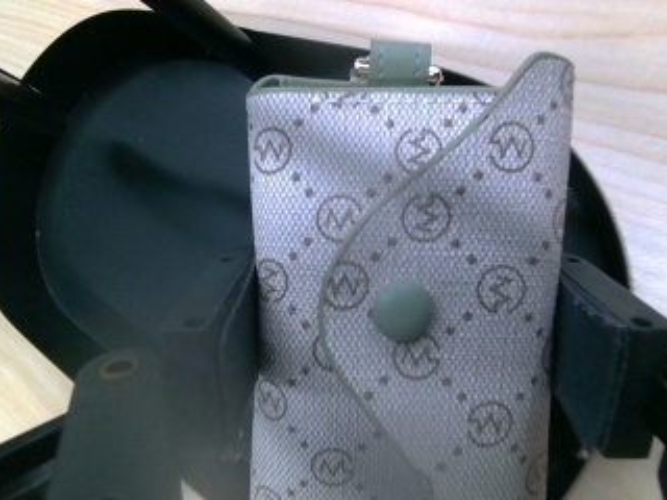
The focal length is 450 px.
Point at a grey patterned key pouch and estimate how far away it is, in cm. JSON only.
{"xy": [407, 171], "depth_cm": 7.5}
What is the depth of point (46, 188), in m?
0.250
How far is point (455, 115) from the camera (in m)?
0.073
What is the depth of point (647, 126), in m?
0.135
